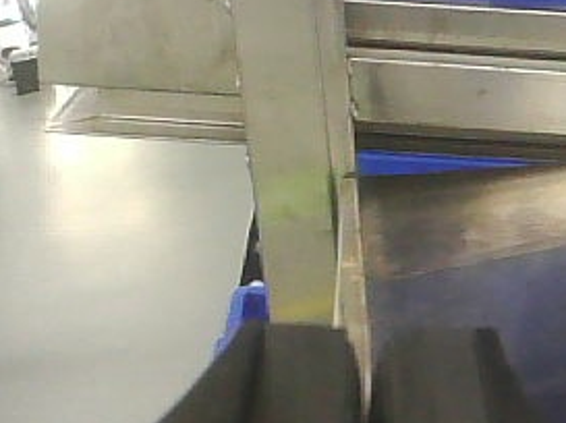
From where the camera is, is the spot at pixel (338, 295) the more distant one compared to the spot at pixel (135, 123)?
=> no
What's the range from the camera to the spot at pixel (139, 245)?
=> 229.8 centimetres
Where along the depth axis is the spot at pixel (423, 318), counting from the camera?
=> 44.3 centimetres
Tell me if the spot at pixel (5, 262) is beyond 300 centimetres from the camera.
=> no
